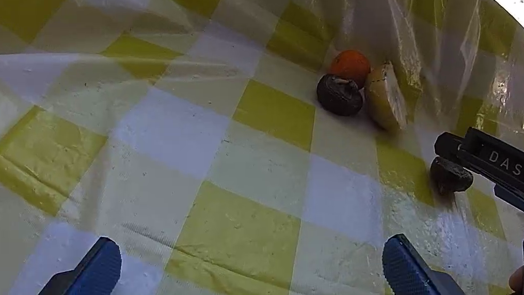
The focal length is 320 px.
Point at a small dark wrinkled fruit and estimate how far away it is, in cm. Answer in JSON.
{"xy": [337, 93], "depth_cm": 25.0}
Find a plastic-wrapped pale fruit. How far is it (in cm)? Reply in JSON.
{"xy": [383, 98], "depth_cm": 24.3}
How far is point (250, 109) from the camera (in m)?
0.224
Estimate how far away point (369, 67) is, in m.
0.272
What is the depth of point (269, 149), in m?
0.202
